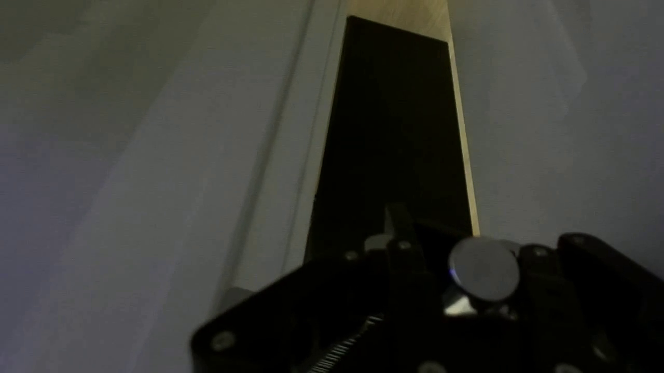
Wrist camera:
camera to point <236, 192> distance pls
Options: 12.8 cm | 26.9 cm
26.9 cm
what depth is point <240, 245> at
Options: 24.6 cm | 11.3 cm | 2.4 cm | 5.2 cm
24.6 cm
hey which is further back, point <82, 268> or point <66, 165>
Options: point <66, 165> | point <82, 268>
point <66, 165>
